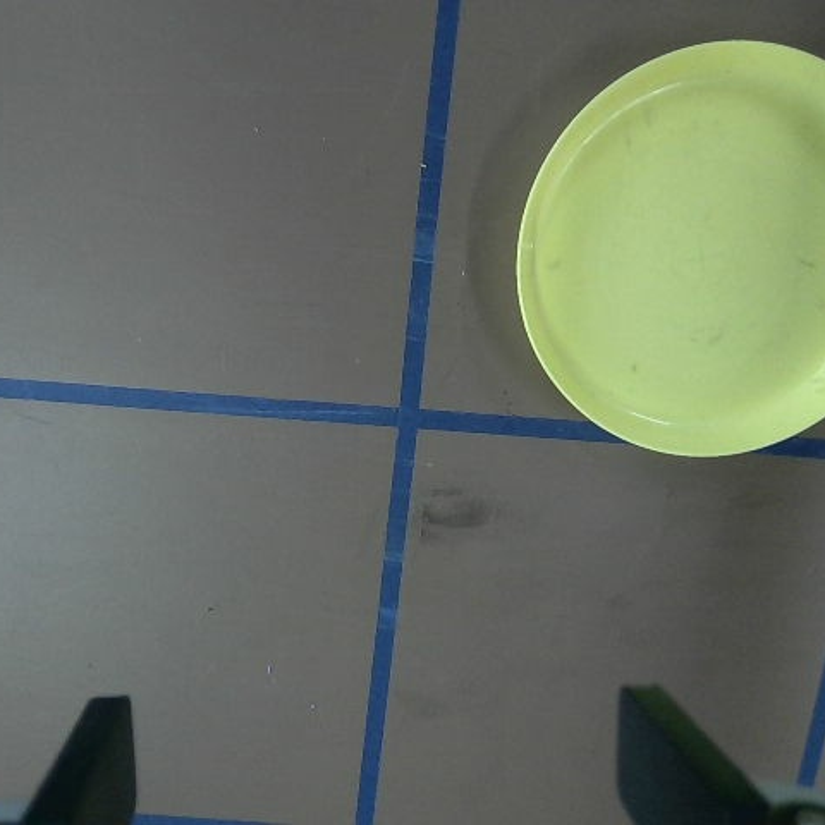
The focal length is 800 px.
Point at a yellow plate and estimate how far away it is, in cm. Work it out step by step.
Pixel: (693, 277)
Endpoints: (685, 48), (685, 456)
Apparent size = 456 - 48 = 408 px
Physical size: about 18.3 cm
Depth = focal length * physical size / apparent size = 800 * 18.3 / 408 = 35.9 cm
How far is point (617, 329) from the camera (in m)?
0.379
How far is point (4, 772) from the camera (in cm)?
43.5
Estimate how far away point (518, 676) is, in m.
0.420
